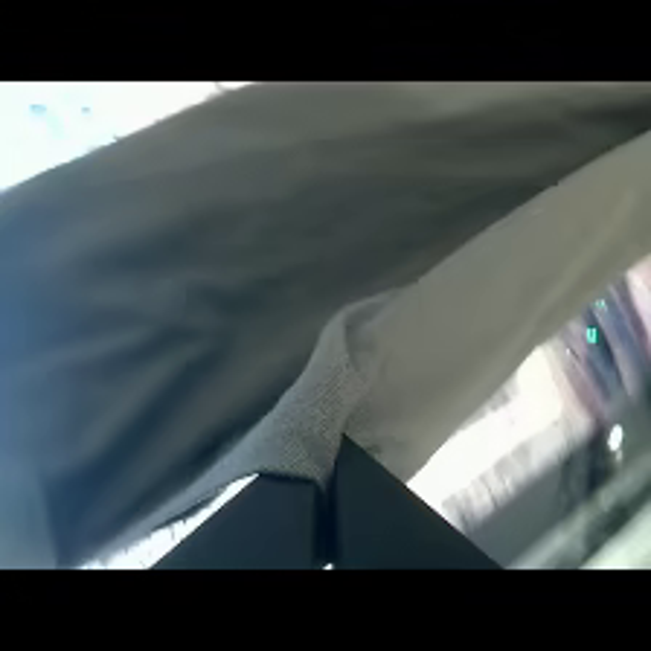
1. What distance is point 126,108 from the camera at? A rough figure will do. Write numbers in words.
Thirty centimetres
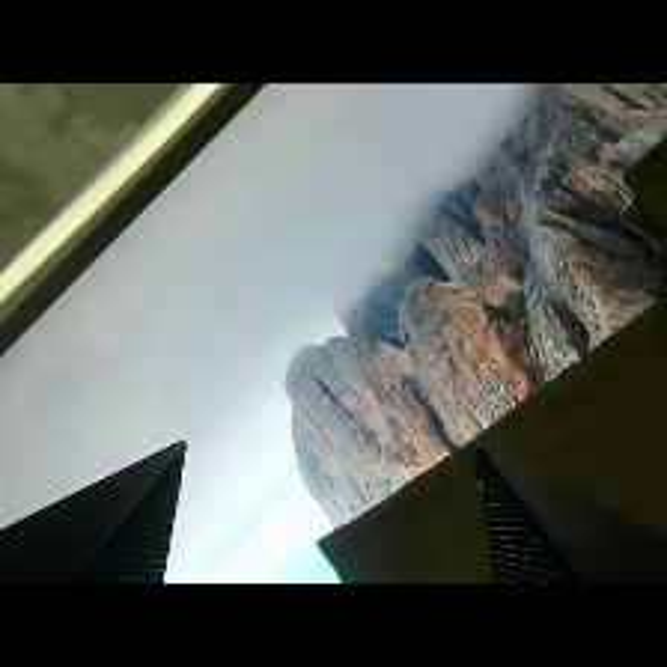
2. What distance is point 281,561 from the camera at? A rough figure will do. Write numbers in words.
Sixty centimetres
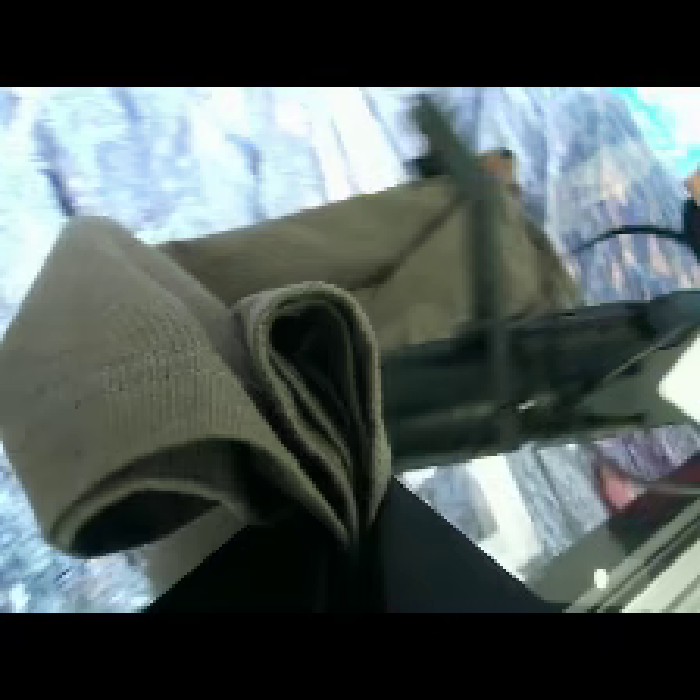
3. What distance is point 20,264 from the camera at? A rough figure will do. Write numbers in words.
Forty centimetres
